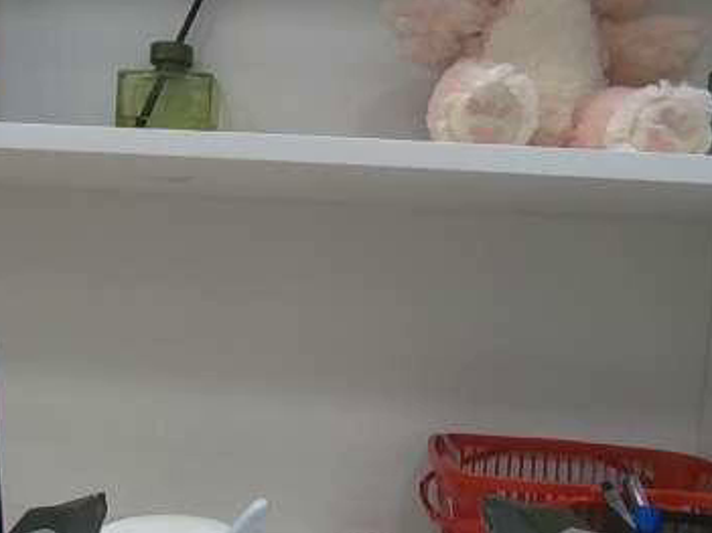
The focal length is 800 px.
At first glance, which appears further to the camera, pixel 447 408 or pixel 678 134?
pixel 447 408

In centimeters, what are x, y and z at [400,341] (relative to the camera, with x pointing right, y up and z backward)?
(4.0, -7.1, -74.7)

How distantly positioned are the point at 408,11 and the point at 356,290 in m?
0.249

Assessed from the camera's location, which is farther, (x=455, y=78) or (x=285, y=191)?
(x=285, y=191)

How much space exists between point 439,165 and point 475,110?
0.182ft

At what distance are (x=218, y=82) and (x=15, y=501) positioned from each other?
1.507 ft

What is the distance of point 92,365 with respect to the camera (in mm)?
743

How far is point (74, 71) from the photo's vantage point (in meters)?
0.749

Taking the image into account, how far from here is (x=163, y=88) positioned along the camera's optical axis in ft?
2.347

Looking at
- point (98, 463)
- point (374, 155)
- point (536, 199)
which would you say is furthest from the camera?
point (98, 463)

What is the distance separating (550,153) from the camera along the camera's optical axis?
520 mm

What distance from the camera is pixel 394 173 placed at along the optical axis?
54.4 centimetres

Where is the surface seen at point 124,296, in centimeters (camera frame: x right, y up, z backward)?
(-22.3, -2.9, -74.6)

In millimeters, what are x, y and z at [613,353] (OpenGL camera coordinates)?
(233, -81, -751)

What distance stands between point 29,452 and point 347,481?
315 mm

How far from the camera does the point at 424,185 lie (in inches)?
23.31

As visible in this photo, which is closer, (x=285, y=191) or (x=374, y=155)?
(x=374, y=155)

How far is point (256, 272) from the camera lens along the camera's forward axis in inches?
29.43

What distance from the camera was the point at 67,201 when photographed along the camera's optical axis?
0.748 m

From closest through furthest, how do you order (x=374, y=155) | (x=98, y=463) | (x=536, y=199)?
(x=374, y=155), (x=536, y=199), (x=98, y=463)

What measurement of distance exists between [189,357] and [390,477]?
0.222 meters

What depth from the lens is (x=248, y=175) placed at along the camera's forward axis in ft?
1.934

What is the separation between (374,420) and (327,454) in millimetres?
55
